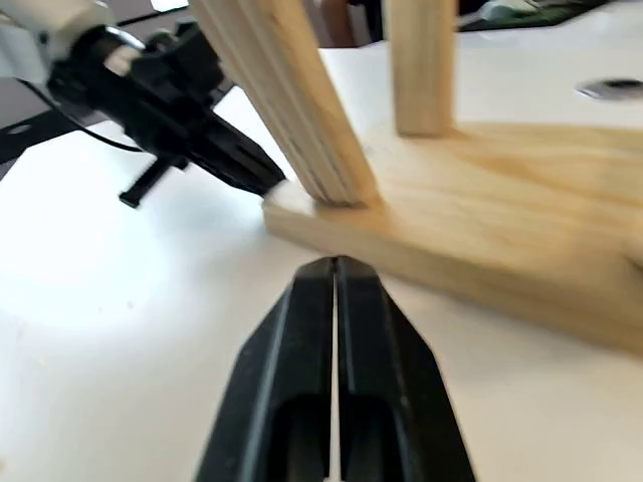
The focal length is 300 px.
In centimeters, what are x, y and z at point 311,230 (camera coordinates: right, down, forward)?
(-0.8, -1.5, 17.4)

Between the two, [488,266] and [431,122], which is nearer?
[488,266]

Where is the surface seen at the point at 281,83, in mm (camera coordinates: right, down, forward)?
(-19, -74, 131)

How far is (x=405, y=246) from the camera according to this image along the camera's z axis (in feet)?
0.46

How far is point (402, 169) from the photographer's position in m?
0.19

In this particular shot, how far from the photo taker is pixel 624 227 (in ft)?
0.39

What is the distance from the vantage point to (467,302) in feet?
0.43

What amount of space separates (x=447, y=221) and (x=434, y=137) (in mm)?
104

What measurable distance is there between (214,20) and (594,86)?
309 millimetres

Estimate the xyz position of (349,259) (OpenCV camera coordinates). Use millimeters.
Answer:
(7, 1, 91)

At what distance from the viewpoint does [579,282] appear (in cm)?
10.4

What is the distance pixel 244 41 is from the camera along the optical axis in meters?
0.12

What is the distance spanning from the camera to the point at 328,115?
13.7 centimetres

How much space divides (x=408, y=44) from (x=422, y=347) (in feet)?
0.67

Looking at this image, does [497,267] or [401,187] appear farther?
[401,187]

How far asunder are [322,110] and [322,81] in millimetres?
11

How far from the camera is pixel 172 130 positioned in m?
0.18

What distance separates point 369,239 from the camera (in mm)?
151

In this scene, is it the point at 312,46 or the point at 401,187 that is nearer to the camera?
the point at 312,46

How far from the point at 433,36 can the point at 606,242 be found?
0.15 m

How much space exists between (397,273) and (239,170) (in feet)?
0.43
